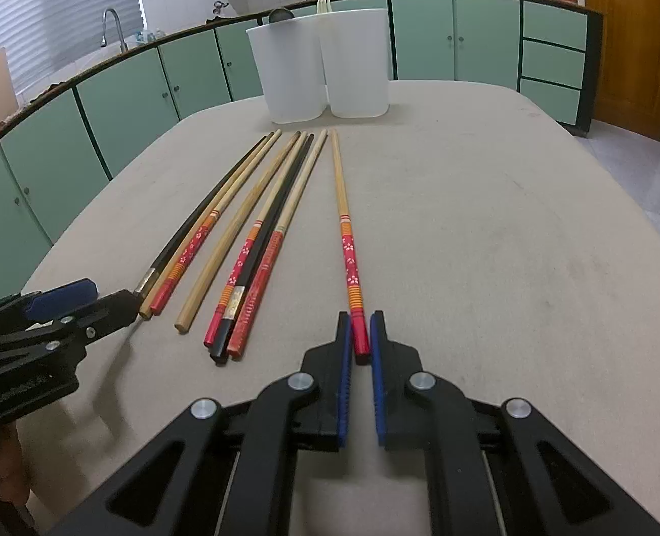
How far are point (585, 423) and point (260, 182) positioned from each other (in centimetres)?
25.1

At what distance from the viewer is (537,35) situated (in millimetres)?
973

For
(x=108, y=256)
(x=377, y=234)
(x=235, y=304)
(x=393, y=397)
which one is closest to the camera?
(x=393, y=397)

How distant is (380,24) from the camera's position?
23.3 centimetres

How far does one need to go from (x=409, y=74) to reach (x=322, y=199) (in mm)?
1755

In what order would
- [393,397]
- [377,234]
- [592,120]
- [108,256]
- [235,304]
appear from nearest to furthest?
[393,397], [235,304], [377,234], [108,256], [592,120]

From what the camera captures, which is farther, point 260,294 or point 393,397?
point 260,294

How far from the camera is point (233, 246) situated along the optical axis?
0.187 m

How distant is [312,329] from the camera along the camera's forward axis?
0.137 m

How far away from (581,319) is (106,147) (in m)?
1.648

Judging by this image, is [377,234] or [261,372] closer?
[261,372]

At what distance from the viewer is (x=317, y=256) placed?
0.169 meters

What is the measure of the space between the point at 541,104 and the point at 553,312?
1.789 metres

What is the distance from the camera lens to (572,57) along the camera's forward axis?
0.944m

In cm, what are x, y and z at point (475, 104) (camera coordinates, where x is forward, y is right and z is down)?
(30.7, 17.3, -19.7)

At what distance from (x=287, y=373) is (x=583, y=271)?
0.157 metres

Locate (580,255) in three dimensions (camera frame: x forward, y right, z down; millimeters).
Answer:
(133, 140, -5)

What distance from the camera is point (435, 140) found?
247 millimetres

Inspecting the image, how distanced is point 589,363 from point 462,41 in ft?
5.826

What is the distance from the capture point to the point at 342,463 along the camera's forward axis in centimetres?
9.4

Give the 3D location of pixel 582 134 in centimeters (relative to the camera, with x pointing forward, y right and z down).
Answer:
(120.9, 142.8, -74.6)

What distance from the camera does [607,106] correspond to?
4.245 ft

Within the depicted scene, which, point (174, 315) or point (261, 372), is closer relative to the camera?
point (261, 372)
